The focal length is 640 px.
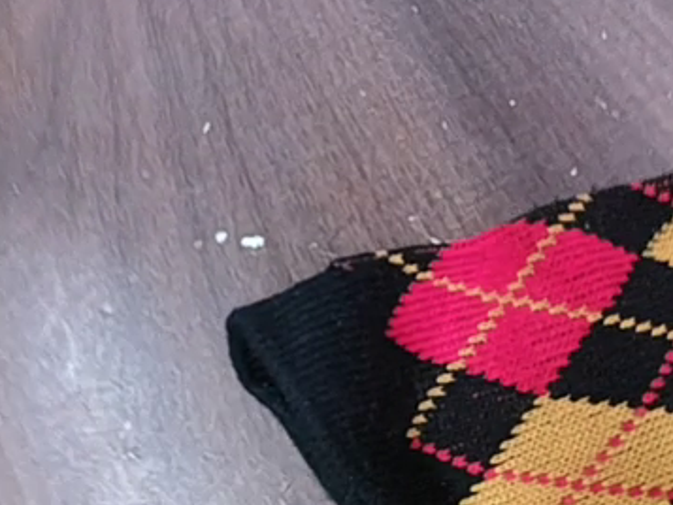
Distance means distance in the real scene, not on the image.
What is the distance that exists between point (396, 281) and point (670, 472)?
2.57 inches

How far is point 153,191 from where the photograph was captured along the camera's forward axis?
0.142 meters

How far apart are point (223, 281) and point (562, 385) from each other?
2.80 inches

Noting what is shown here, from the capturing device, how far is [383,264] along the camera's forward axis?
0.126m

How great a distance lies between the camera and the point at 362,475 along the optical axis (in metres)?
0.110

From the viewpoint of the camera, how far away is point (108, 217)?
14.0cm

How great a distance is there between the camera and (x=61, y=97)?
0.507 ft

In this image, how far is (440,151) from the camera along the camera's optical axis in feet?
0.462

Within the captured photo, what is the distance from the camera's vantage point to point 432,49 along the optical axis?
0.498 feet

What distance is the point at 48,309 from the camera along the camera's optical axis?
13.3 centimetres

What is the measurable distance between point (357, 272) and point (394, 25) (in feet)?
0.227

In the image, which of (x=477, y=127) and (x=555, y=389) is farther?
(x=477, y=127)

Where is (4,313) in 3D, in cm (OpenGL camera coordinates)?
(-7.6, -1.4, -13.3)

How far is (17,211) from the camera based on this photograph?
0.468 feet

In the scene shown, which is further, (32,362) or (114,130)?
(114,130)

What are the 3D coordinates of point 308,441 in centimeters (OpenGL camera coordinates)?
(-0.5, -3.5, -11.6)

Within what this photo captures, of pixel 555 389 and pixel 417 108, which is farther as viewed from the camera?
pixel 417 108

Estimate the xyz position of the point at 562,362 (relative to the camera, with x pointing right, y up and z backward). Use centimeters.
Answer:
(4.3, -2.1, -11.5)

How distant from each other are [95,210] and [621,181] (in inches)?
4.76

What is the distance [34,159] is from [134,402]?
0.068 meters

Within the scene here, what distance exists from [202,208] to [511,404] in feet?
0.252
